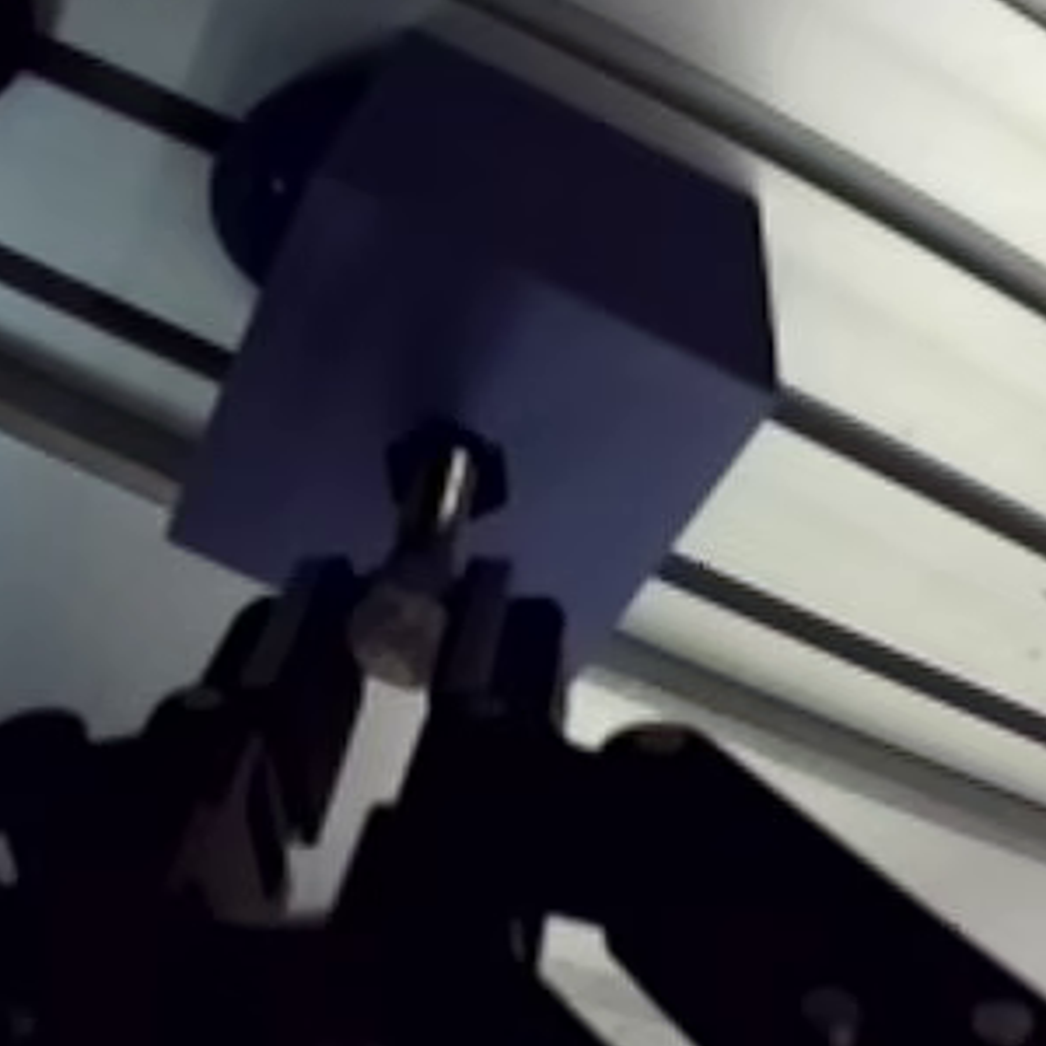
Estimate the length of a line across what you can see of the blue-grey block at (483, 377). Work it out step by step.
Physical span ≈ 7.4 cm
Edge pixels: (266, 271), (709, 489)
Apparent span = √((709 - 266)² + (489 - 271)²) = 494 px
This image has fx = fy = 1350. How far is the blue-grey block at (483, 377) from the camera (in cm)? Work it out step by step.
Distance = focal length · physical span / apparent span = 1350 · 7.4 / 494 = 20.2 cm
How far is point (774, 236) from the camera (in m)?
0.256
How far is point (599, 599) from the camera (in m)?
0.219
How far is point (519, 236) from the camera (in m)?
0.193
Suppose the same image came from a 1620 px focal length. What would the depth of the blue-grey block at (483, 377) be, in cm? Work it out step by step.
Distance = focal length · physical span / apparent span = 1620 · 7.4 / 494 = 24.3 cm
